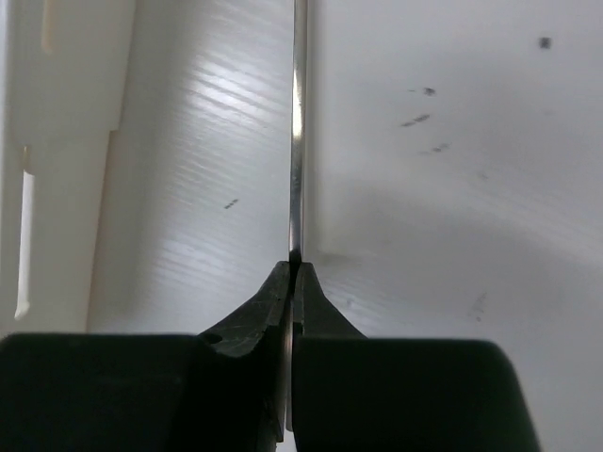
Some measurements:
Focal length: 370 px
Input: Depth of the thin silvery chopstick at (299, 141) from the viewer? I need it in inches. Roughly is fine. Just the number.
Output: 6
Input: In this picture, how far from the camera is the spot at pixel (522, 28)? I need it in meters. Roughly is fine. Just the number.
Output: 0.13
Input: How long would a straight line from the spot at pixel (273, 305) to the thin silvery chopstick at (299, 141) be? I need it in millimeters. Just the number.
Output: 72
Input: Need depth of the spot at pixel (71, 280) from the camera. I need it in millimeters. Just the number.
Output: 144
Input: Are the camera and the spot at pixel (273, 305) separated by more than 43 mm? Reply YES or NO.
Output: YES
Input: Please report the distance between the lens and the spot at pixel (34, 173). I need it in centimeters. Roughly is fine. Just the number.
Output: 10
